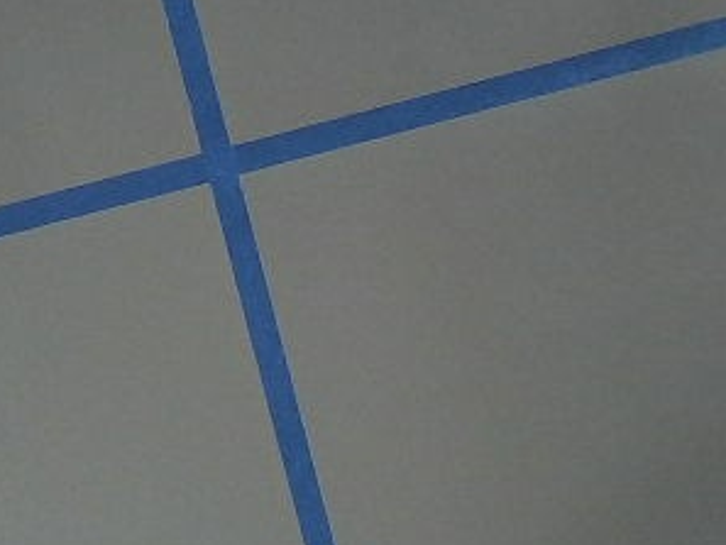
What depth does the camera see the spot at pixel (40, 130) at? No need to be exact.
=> Around 37 centimeters.
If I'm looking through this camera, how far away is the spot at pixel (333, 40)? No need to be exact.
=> Around 38 centimeters.
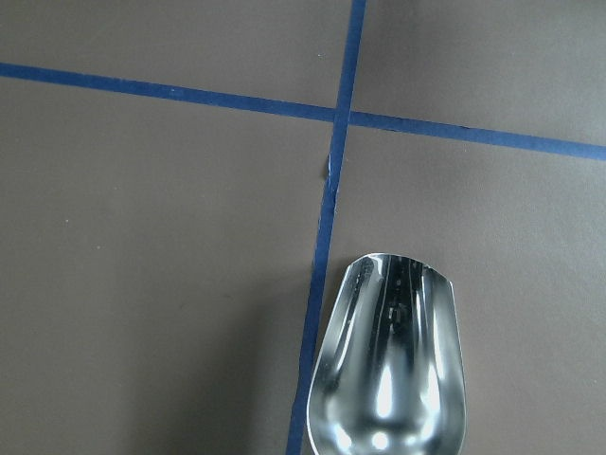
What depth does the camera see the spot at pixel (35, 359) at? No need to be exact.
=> Around 31 centimeters.
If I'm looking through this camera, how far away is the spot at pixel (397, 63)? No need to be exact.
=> Around 31 centimeters.
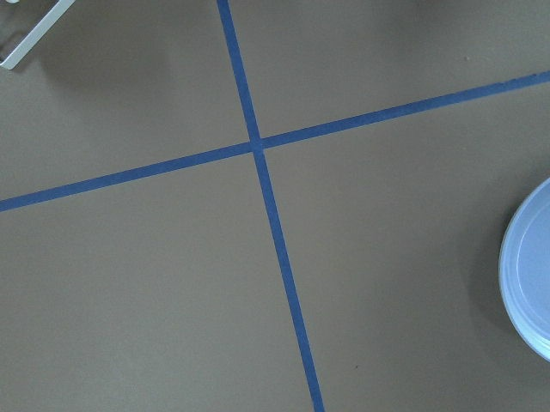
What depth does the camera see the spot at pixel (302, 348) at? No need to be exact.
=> Around 38 centimeters.
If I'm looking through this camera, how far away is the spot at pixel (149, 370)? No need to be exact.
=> Around 38 centimeters.
